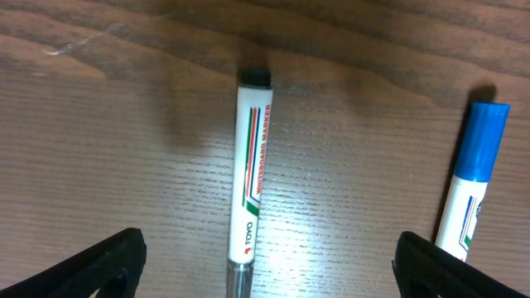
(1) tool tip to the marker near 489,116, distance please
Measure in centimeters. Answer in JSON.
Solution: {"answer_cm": 12.0}
